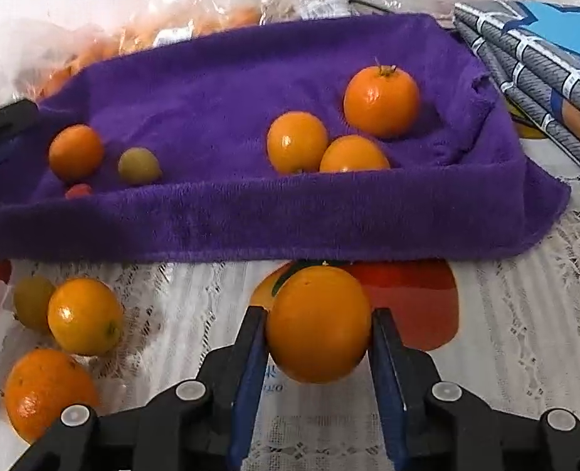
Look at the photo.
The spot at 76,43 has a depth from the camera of 36.3 cm.
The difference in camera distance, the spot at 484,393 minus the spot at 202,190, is -4.0 cm.
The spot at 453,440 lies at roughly 6.1 cm from the camera.
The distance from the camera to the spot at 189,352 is 14.7 cm.
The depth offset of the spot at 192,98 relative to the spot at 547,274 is 15.0 cm.
